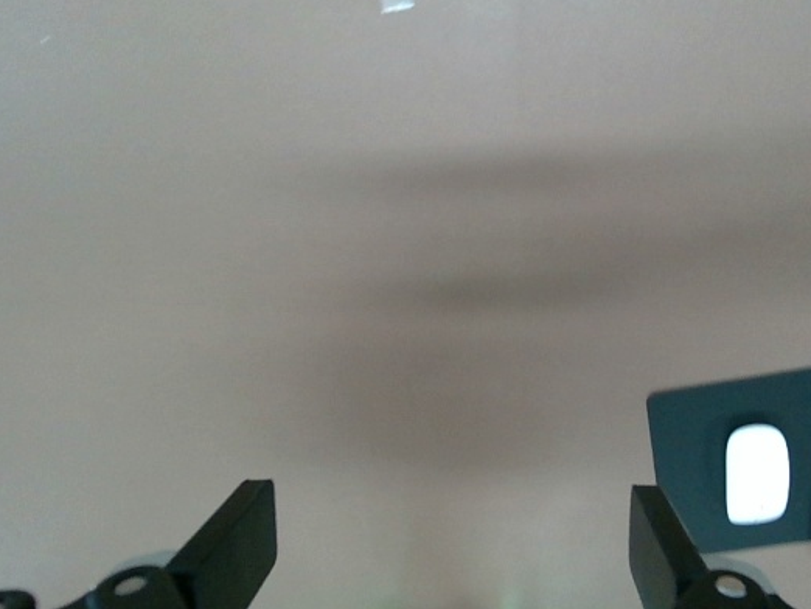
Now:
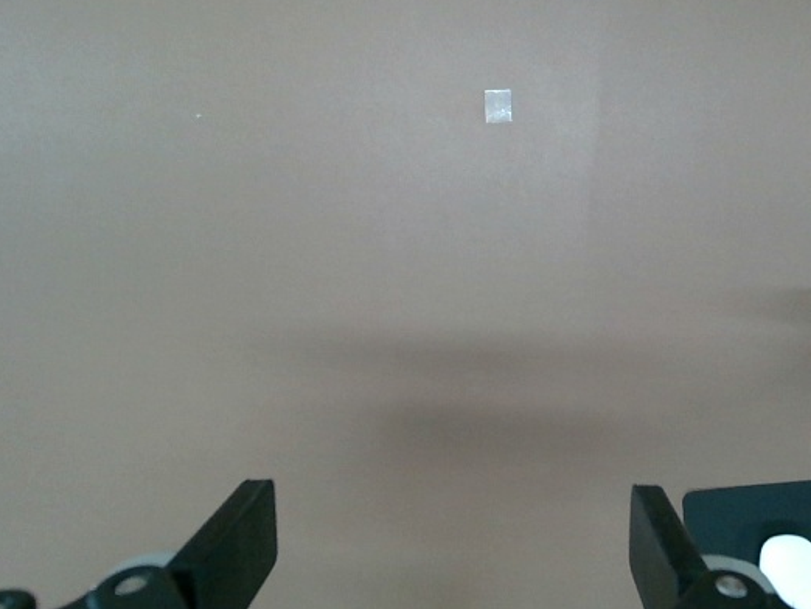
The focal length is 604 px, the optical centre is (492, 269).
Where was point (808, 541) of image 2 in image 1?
[776, 429]
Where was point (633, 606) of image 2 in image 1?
[602, 499]
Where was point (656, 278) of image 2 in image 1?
[602, 177]
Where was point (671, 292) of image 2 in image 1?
[621, 191]
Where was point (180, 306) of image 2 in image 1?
[92, 259]
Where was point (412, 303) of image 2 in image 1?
[335, 231]
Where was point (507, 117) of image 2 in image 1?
[408, 2]
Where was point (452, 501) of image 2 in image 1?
[411, 421]
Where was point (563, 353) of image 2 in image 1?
[506, 267]
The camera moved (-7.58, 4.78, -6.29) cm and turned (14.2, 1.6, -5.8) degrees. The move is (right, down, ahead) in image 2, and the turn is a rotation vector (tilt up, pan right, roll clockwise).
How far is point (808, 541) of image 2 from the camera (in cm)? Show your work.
In image 1: (776, 429)
Lens distortion: small
With the camera's turn undone = (776, 429) rotated by (-14.2, -1.6, 5.8) degrees = (759, 632)
Disparity in y = 632 − 541 = 91 px
Pixels from centre = 632 − 269 = 363 px
Depth = (focal length × move down − pixels from centre × move ahead) ÷ disparity = (604 × 4.78 − 363 × (-6.29)) ÷ 91 = (2887.12 − (-2283.27)) ÷ 91 = 5170.39 ÷ 91 = 56.8 cm
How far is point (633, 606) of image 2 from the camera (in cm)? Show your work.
In image 1: (602, 499)
Lens distortion: small
With the camera's turn undone = (602, 499) rotated by (-14.2, -1.6, 5.8) degrees = (564, 702)
Disparity in y = 702 − 606 = 96 px
Pixels from centre = 702 − 269 = 433 px
Depth = (focal length × move down − pixels from centre × move ahead) ÷ disparity = (604 × 4.78 − 433 × (-6.29)) ÷ 96 = (2887.12 − (-2723.57)) ÷ 96 = 5610.69 ÷ 96 = 58.4 cm
